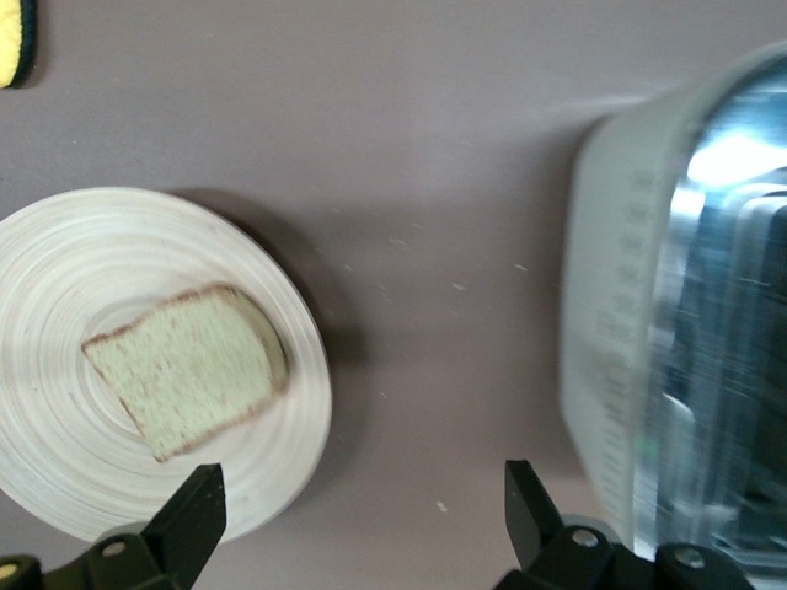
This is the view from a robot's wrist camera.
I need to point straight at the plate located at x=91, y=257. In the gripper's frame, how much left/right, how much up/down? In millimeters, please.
Left by 231 millimetres; up by 66 millimetres

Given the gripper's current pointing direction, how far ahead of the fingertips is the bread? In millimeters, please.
Approx. 206 millimetres

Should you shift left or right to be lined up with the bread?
Left

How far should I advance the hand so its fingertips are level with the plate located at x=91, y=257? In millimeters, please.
Approx. 224 millimetres

